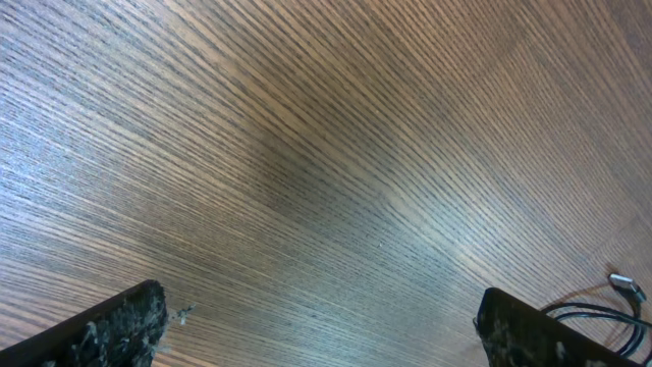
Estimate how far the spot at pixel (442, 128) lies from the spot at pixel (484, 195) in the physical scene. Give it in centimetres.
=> 4.9 cm
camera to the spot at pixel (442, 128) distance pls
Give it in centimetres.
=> 15.1 cm
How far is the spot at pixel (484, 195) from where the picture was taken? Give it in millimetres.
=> 174 mm
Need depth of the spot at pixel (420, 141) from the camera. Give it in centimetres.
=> 15.1 cm
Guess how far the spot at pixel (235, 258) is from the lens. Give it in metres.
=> 0.152 m
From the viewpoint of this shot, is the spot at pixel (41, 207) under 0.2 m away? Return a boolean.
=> True
